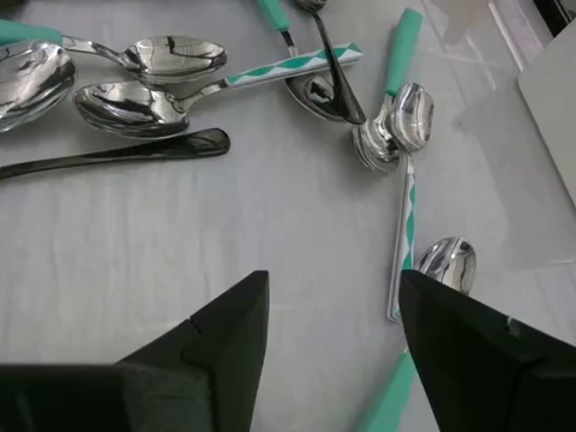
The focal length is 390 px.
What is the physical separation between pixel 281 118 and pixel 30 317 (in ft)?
0.541

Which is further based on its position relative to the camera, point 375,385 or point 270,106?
point 270,106

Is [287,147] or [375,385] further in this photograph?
[287,147]

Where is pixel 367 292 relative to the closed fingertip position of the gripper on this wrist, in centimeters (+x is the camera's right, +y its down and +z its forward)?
(3.1, 2.3, 10.4)

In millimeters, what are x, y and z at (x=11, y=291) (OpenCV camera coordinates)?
(-107, 29, 151)

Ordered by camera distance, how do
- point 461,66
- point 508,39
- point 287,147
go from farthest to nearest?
point 508,39 → point 461,66 → point 287,147

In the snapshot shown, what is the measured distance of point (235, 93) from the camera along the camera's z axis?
236 mm

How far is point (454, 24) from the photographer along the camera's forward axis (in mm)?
380

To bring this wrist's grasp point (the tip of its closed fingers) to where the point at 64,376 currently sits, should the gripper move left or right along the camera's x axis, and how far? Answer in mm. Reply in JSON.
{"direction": "left", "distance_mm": 33}

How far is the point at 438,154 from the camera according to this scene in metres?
0.287

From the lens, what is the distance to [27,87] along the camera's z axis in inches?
6.55

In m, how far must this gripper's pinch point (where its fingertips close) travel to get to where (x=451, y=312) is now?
0.038

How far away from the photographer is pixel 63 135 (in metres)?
0.184

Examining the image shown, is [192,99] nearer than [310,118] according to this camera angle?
Yes

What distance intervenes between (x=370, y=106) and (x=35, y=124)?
0.671 ft

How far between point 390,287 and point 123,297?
137 mm

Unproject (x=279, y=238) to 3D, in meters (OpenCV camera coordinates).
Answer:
(-0.005, 0.012, 0.206)

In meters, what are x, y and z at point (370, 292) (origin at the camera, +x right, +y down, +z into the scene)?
(0.046, 0.042, 0.214)

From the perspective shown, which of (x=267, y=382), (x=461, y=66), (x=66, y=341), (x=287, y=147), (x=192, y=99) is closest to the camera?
(x=66, y=341)

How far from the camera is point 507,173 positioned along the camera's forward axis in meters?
0.312

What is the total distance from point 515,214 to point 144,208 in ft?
0.875

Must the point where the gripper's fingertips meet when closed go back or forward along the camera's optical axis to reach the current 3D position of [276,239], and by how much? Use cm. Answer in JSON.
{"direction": "forward", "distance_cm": 9.6}

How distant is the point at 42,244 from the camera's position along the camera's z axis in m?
0.162

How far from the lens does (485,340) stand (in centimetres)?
6.5

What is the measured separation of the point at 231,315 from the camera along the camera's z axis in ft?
0.250

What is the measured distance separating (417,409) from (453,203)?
141 mm

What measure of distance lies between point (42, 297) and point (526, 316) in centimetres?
27.6
